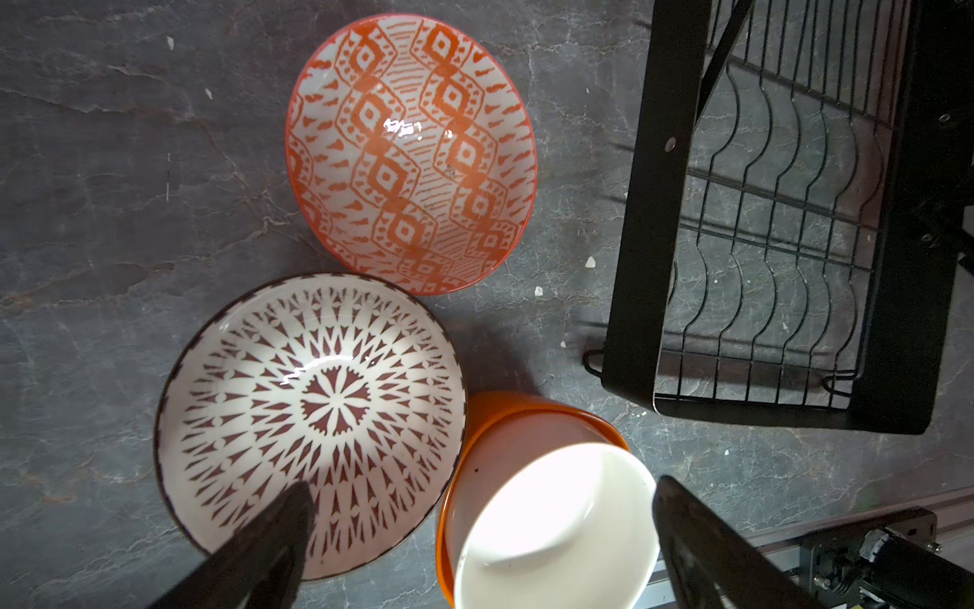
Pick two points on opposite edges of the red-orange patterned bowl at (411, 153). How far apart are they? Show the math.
Real size ≈ 11.7 cm
Edge pixels: (289, 103), (534, 200)
Apparent size = sqrt((534 - 289)^2 + (200 - 103)^2) = 264 px
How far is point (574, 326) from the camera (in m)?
0.267
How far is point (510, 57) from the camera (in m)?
0.243
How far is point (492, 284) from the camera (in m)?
0.248
